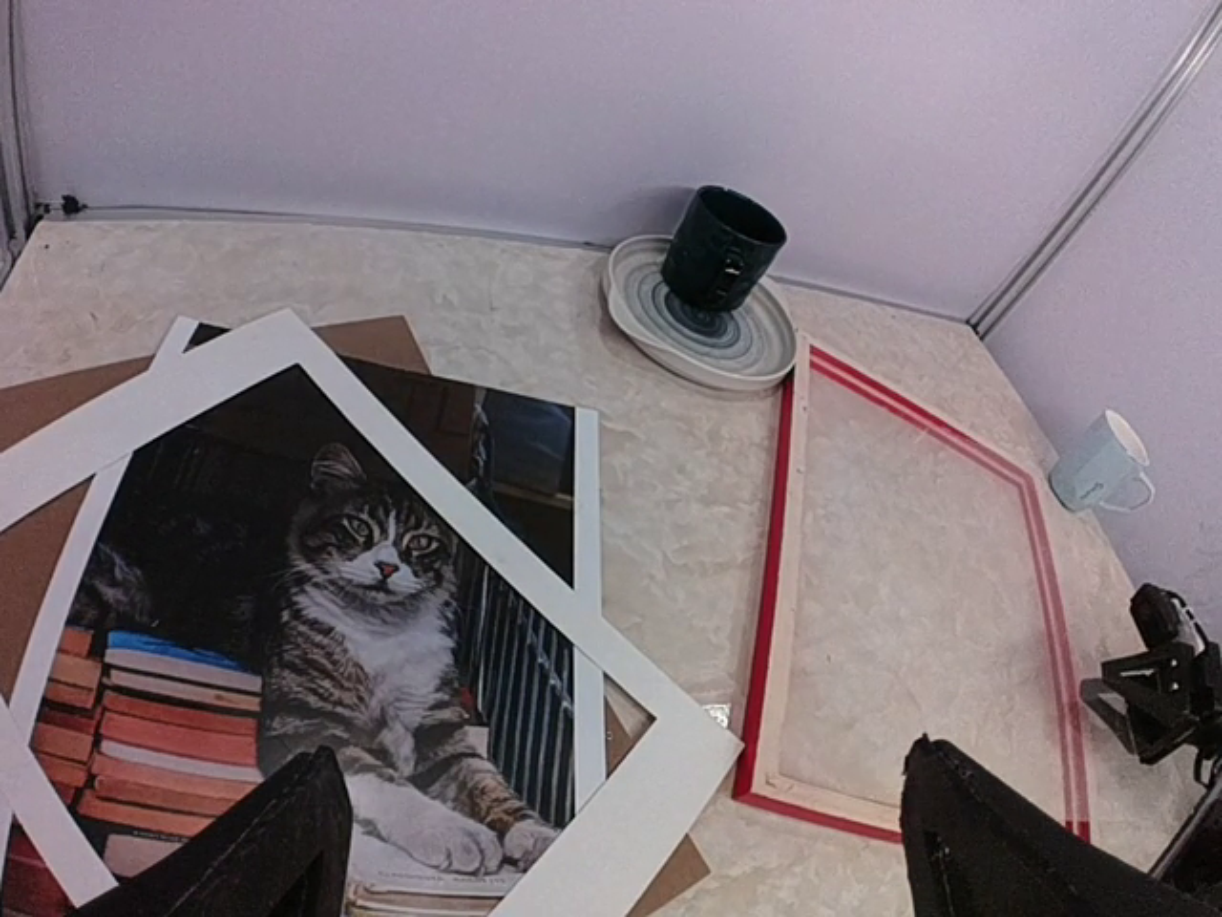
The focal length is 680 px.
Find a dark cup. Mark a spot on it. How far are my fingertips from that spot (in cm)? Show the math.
Where the fingertips would meet: pixel (620, 793), depth ≈ 9.4 cm
Dark cup: pixel (728, 239), depth ≈ 52.6 cm
Ahead = object depth - fingertip depth = 52.6 - 9.4 = 43.2 cm
Right of the fingertips ≈ 9.3 cm
Down from the fingertips ≈ -23.0 cm
Straight-line distance = √(ahead² + right² + down²) = √(43.2² + 9.3² + (-23.0)²) = 49.8 cm
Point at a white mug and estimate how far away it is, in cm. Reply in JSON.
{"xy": [1110, 457], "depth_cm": 60.7}
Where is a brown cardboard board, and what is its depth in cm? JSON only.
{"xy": [384, 342], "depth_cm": 43.7}
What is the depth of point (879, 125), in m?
0.599
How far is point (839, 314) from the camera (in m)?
0.722
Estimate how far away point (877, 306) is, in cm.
78.1
